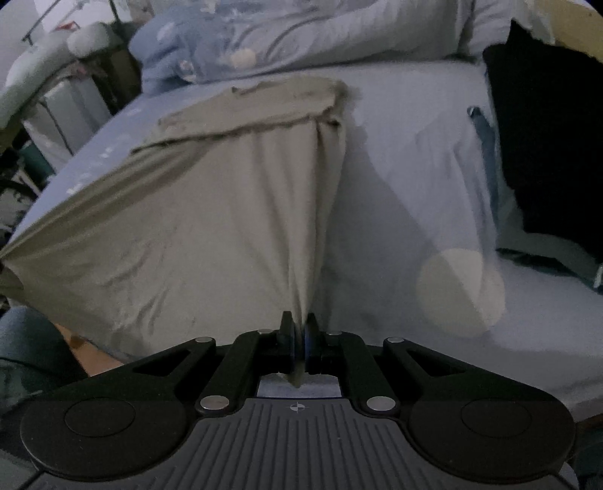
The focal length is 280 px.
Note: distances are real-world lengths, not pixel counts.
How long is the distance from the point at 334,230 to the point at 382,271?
0.078 m

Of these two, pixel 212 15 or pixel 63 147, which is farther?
pixel 63 147

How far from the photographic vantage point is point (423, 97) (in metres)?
0.516

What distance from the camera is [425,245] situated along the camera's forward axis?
0.311 m

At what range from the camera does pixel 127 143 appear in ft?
2.183

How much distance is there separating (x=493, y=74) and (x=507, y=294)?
294 millimetres

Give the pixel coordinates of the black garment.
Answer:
[546, 143]

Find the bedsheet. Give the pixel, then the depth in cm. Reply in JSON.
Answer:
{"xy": [407, 181], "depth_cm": 37.6}

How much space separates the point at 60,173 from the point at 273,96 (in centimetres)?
79.9

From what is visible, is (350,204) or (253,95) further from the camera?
(253,95)

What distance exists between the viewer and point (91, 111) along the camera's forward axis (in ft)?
3.283

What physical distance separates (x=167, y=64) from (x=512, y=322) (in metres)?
1.165

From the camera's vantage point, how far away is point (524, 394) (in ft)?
0.161

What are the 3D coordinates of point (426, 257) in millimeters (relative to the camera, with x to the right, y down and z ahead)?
(145, 3, 303)

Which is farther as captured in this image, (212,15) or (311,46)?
(212,15)

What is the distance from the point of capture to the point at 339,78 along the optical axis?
0.625 m

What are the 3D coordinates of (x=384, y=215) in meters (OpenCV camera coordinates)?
(0.109, -0.049, 0.347)

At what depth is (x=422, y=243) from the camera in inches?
12.38

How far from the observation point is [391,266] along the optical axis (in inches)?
12.03
